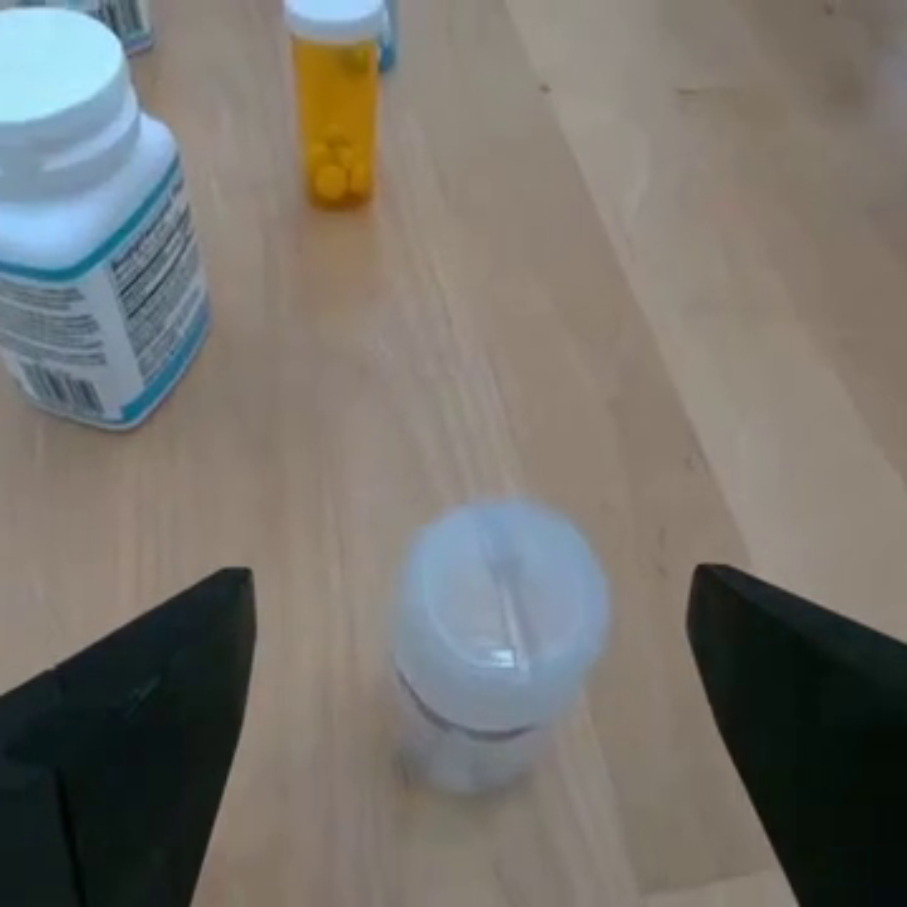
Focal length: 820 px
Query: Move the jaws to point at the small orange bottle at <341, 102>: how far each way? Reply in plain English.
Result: To point right at the small orange bottle at <341, 102>, I need to shift 0.025 meters left and 0.069 meters up.
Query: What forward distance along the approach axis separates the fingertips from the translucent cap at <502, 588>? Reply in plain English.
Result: Only counting the approach direction, the translucent cap at <502, 588> is forward of the fingertip plane by 0.013 meters.
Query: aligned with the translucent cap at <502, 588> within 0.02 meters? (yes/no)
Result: yes
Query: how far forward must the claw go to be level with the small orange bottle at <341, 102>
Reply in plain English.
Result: Moving straight along its axis, the tool tip reaches the level of the small orange bottle at <341, 102> after 0.153 meters.
